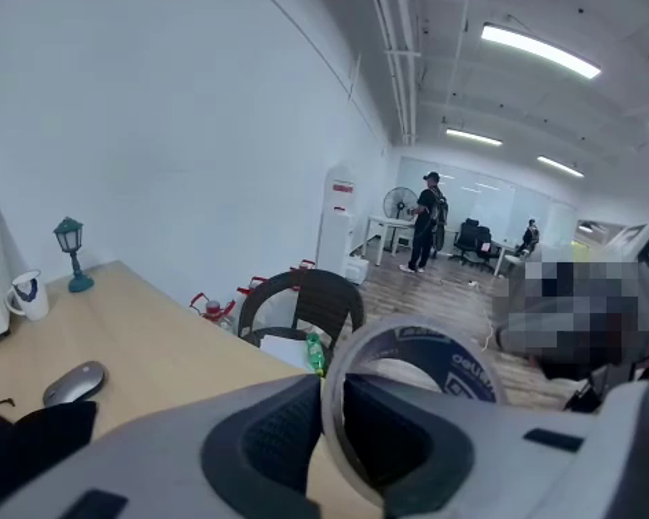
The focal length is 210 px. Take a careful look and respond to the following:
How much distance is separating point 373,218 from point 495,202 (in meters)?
3.50

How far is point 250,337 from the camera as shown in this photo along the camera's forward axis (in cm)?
86.1

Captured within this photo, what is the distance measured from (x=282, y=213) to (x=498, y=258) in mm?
4982

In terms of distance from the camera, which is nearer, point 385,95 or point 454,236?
point 385,95

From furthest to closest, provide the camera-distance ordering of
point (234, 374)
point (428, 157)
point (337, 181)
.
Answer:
point (428, 157), point (337, 181), point (234, 374)

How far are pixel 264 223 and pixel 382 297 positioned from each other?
158.5 centimetres

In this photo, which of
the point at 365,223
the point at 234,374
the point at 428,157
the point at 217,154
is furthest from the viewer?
the point at 428,157

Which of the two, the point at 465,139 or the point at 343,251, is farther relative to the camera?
the point at 465,139

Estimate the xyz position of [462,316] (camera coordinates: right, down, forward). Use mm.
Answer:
(1564, 636, 2028)

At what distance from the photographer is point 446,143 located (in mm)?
4132

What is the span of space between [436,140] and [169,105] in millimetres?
5330

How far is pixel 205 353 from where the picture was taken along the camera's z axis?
11.59 inches

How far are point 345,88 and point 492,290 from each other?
3.68m

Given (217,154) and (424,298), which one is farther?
(424,298)

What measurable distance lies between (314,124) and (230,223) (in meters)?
1.10

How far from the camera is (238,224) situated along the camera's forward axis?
107.5 cm

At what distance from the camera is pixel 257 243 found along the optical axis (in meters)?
1.26

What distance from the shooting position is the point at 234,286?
1129 millimetres

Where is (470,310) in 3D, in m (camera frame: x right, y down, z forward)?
(1.796, 0.620, 2.173)

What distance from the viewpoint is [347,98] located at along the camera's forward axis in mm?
1923

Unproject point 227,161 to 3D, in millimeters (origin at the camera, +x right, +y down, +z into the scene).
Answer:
(-464, -475, 900)

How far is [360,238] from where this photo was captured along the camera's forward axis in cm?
364.9

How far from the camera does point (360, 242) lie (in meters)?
3.73
